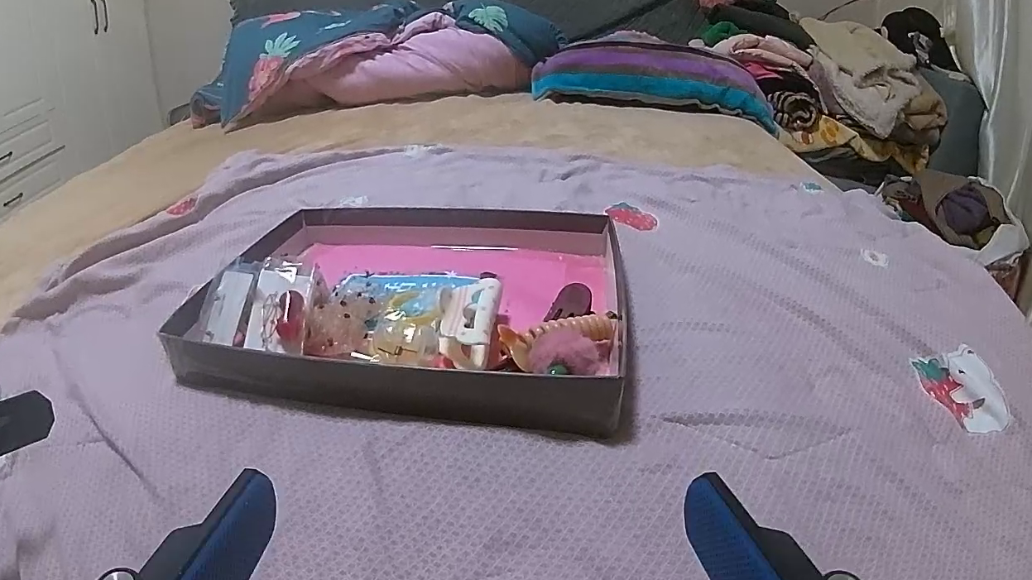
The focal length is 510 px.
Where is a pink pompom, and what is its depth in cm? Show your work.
Position in the image: (564, 347)
Opposite edges: (530, 350), (599, 352)
Size in the image = sqrt((599 - 530)^2 + (352 - 350)^2) = 69 px
True size ≈ 3.9 cm
Distance from the camera = focal length * true size / size in the image = 510 * 3.9 / 69 = 28.8 cm
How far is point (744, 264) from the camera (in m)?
0.41
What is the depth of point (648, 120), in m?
0.99
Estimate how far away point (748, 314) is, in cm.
34.6
